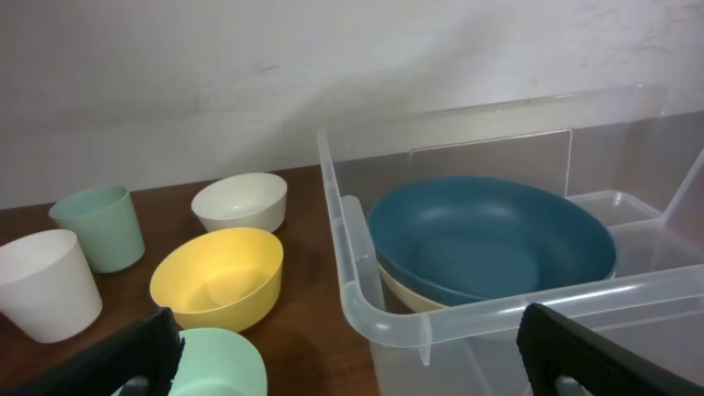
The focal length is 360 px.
Imagine someone sliding the container at x=50, y=297 over to the blue bowl at x=482, y=238. Right or left, in the image?
1: right
2: left
1

Relative to the container at x=50, y=297, is the white bowl at x=240, y=201 on the left or the right in the image?
1: right
2: left
1

So if the blue bowl at x=482, y=238 were to go to where the yellow bowl at x=216, y=279 is, what's that move in the camera's left/right, up/down and forward/back?
1: left by 0.275 m, then down by 0.045 m, then forward by 0.008 m
2: right by 0.275 m, then up by 0.045 m, then forward by 0.008 m
3: left by 0.275 m, then up by 0.045 m, then forward by 0.008 m
4: right by 0.275 m, then down by 0.045 m, then forward by 0.008 m
1

Which way, closer to the camera or farther from it, must the white bowl at x=240, y=201 be carried to arrive at the container at x=50, y=297?
1: closer
2: farther
1

